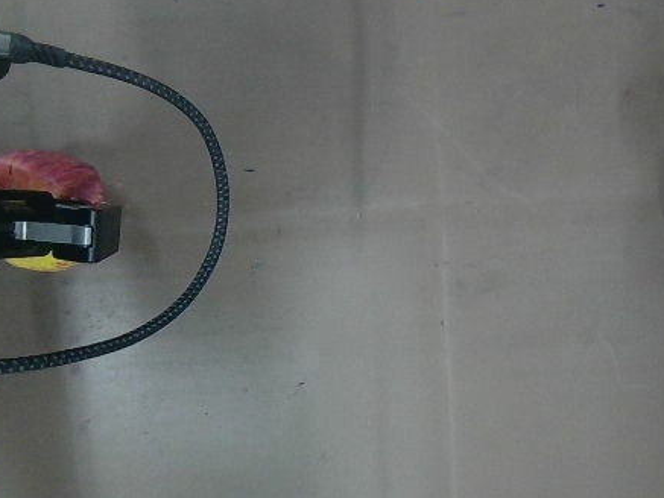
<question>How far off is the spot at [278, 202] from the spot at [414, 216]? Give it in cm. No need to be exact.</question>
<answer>9cm</answer>
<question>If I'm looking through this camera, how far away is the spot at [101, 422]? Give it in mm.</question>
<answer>478mm</answer>
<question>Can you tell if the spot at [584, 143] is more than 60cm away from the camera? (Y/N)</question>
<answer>N</answer>
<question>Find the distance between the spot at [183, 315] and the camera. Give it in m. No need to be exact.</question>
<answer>0.47m</answer>
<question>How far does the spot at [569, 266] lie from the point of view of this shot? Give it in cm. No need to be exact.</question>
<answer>44cm</answer>
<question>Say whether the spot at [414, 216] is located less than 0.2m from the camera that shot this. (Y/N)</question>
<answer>N</answer>
